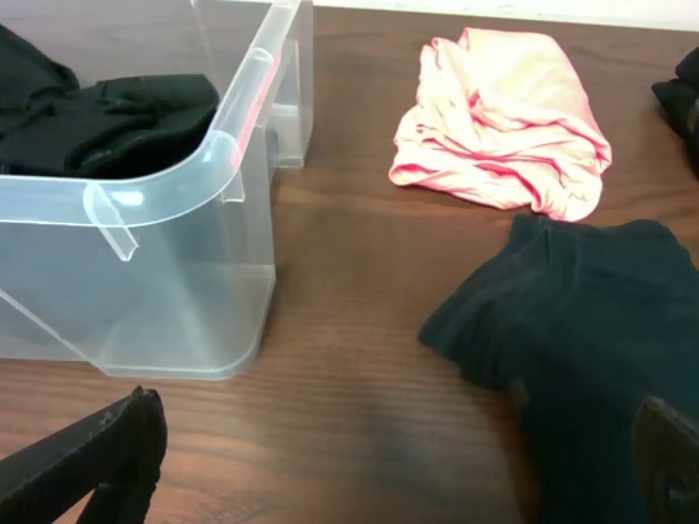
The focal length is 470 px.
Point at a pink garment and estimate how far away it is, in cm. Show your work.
Position in the image: (500, 140)
Endpoints: (416, 97), (606, 141)
Size in pixels = √((606 - 416)² + (141 - 97)²) = 195 px
Physical size ≈ 14.5 cm
Distance = focal length × physical size / size in pixels = 470 × 14.5 / 195 = 34.9 cm
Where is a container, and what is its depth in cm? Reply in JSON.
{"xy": [108, 274], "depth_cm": 15.8}
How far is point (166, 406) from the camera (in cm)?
22.4
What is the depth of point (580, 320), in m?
0.228
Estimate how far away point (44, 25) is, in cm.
48.6
